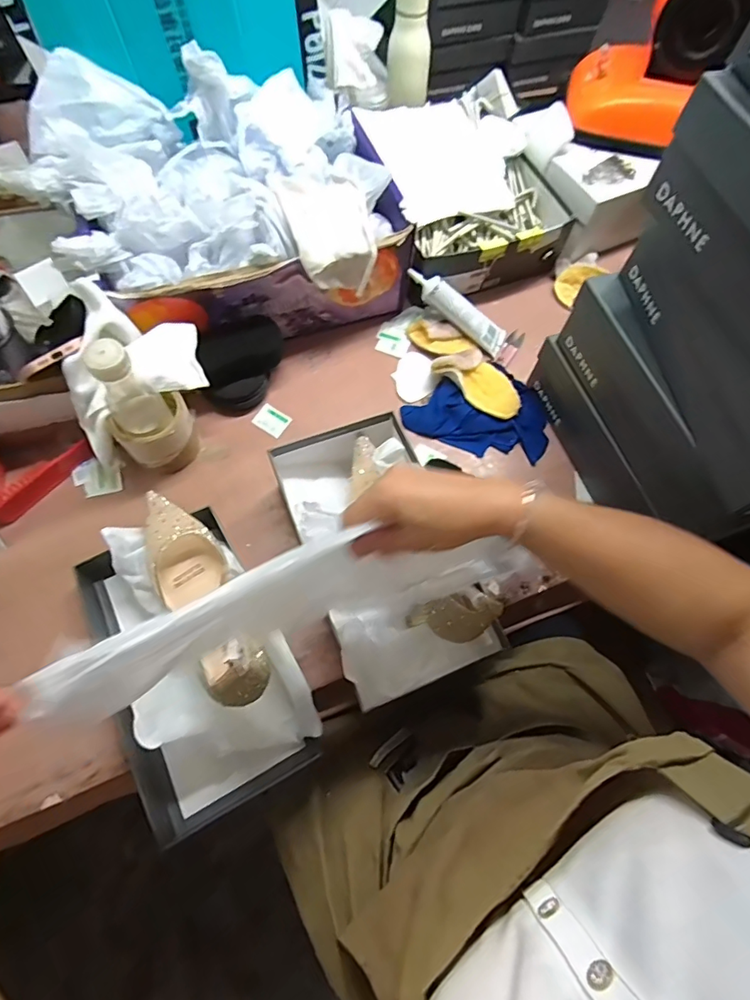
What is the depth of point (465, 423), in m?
0.67
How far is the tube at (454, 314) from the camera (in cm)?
70.8
